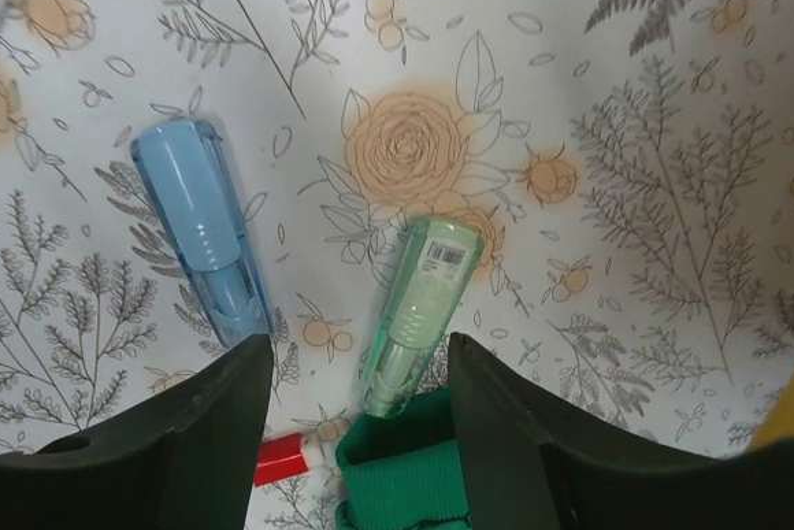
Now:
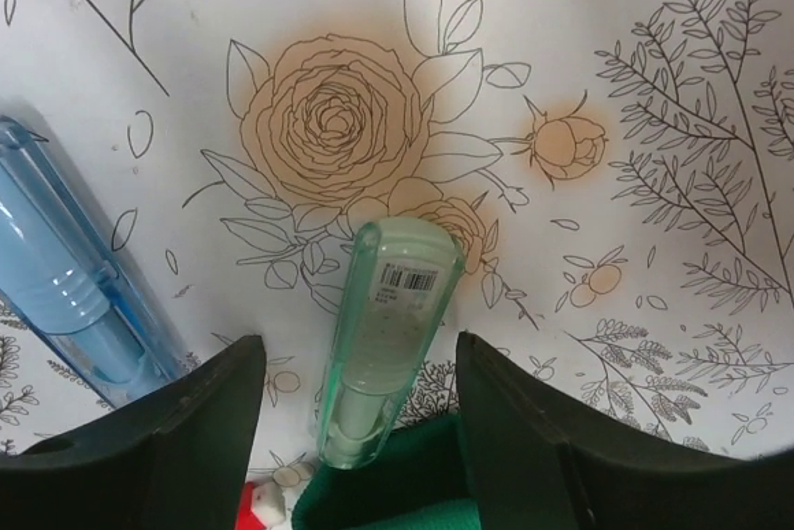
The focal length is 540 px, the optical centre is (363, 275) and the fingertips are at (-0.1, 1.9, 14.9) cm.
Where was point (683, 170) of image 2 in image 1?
[627, 204]
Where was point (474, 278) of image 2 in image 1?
[485, 269]
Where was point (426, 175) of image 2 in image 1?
[459, 190]
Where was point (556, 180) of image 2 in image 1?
[544, 202]
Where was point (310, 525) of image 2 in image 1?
[349, 457]
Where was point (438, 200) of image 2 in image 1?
[466, 208]
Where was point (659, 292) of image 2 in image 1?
[614, 296]
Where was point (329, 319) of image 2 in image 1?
[381, 291]
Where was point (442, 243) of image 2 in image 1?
[469, 232]
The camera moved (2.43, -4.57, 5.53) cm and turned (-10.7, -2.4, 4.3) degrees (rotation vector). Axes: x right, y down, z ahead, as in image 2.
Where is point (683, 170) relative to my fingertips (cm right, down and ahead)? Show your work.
Same point in image 1: (627, 204)
Lens distortion: small
Without the rotation = (627, 204) rotated by (10.7, 2.4, -4.3) degrees = (659, 72)
Disparity in y = 72 - 170 = -98 px
Pixels from centre = 72 - 275 = -203 px
Depth = (focal length * move down - pixels from centre * move ahead) / disparity = (540 * (-4.57) - (-203) * 5.53) / (-98) = (-2467.8 - (-1122.59)) / (-98) = -1345.21 / (-98) = 13.7 cm
Right of the camera = (x - centre x) * depth / focal length = (683 - 363) * 13.7 / 540 = 8.1 cm
Down from the camera = (y - centre y) * depth / focal length = (170 - 275) * 13.7 / 540 = -2.7 cm
Offset = (right, down, depth) - fingertips = (8.1, -2.7, 13.7) - (-0.1, 1.9, 14.9) = (8.2, -4.6, -1.2) cm
Would the fingertips close on that exact spot? no
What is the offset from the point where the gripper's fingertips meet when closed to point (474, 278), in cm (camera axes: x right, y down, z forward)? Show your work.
Same point in image 1: (485, 269)
Lens distortion: small
Without the rotation = (485, 269) rotated by (10.7, 2.4, -4.3) degrees = (507, 156)
Disparity in y = 156 - 278 = -122 px
Pixels from centre = 156 - 275 = -119 px
Depth = (focal length * move down - pixels from centre * move ahead) / disparity = (540 * (-4.57) - (-119) * 5.53) / (-122) = (-2467.8 - (-658.07)) / (-122) = -1809.73 / (-122) = 14.8 cm
Right of the camera = (x - centre x) * depth / focal length = (474 - 363) * 14.8 / 540 = 3.0 cm
Down from the camera = (y - centre y) * depth / focal length = (278 - 275) * 14.8 / 540 = 0.1 cm
Offset = (right, down, depth) - fingertips = (3.0, 0.1, 14.8) - (-0.1, 1.9, 14.9) = (3.1, -1.8, -0.1) cm
Would the fingertips close on that exact spot? maybe
